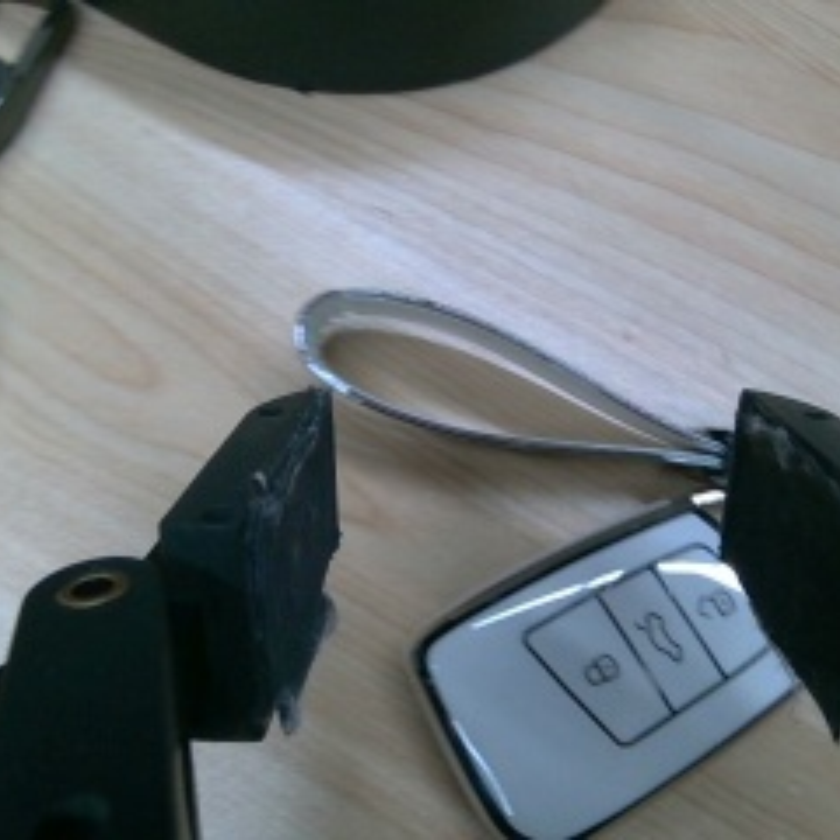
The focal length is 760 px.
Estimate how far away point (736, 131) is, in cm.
16.6
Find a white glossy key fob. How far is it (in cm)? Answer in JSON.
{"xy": [617, 691], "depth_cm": 11.8}
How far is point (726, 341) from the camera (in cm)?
15.3
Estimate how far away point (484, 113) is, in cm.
16.1
